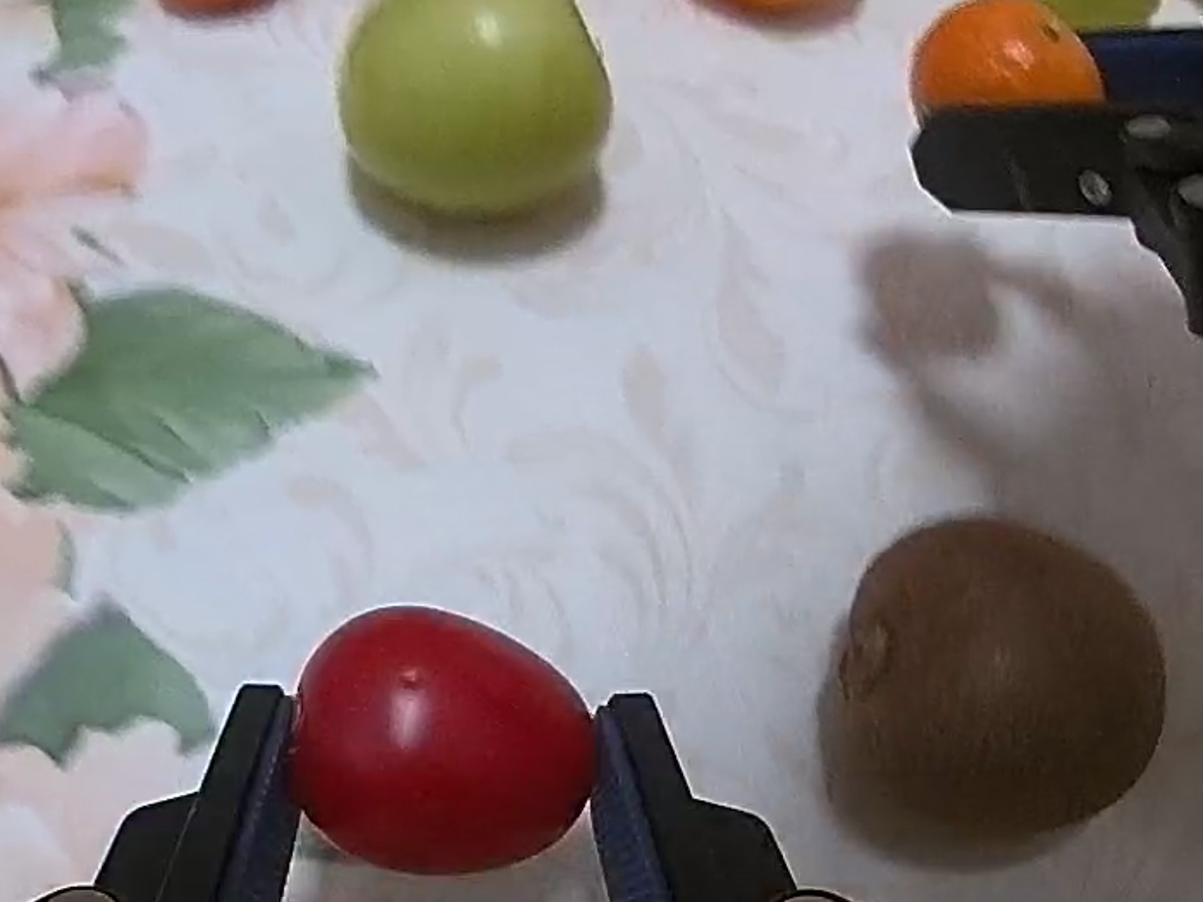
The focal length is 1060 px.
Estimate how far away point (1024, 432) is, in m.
0.202
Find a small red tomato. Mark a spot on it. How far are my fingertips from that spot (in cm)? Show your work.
Where the fingertips would meet: pixel (448, 724), depth ≈ 13.1 cm
Small red tomato: pixel (450, 766), depth ≈ 10.4 cm
Ahead = object depth − fingertip depth = 10.4 − 13.1 = -2.7 cm
Right of the fingertips ≈ 0.0 cm
Down from the fingertips ≈ -0.2 cm
Distance = √(ahead² + right² + down²) = √((-2.7)² + 0.0² + (-0.2)²) = 2.7 cm
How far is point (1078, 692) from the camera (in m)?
0.138
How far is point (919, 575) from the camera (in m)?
0.152
